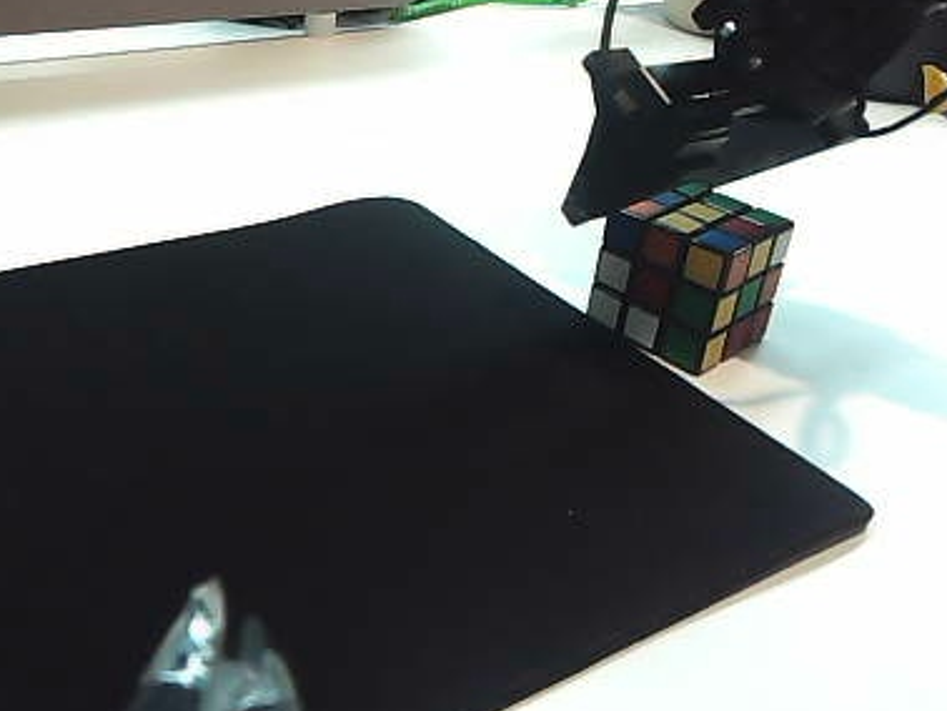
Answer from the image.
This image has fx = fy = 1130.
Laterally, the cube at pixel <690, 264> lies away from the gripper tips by 15.1 centimetres to the right.
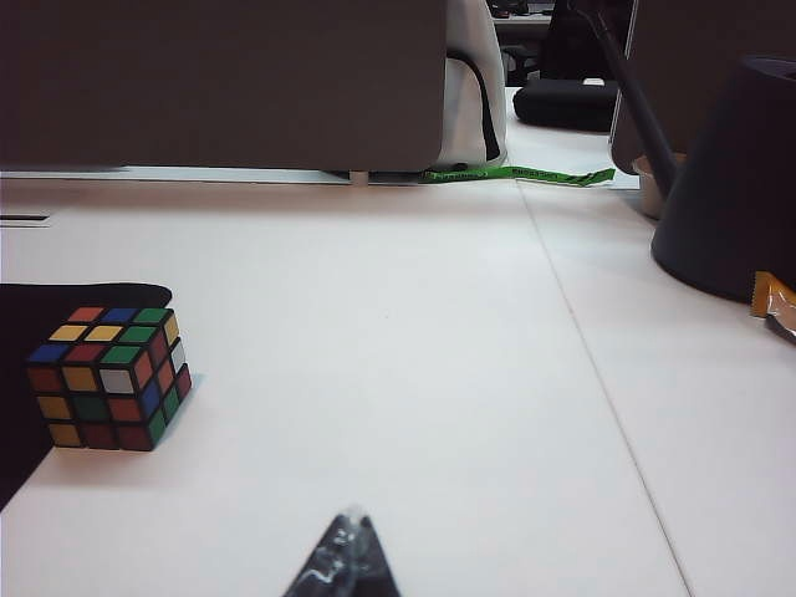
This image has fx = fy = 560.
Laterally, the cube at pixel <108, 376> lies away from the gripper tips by 14.4 centimetres to the left.
